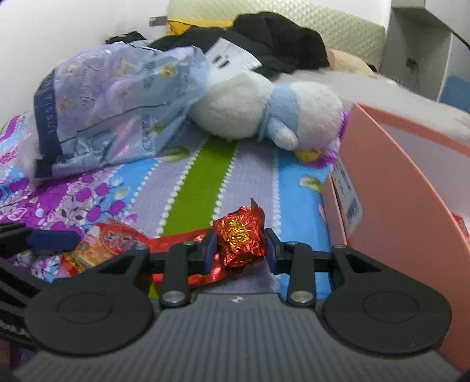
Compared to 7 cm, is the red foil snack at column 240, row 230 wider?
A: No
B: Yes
A

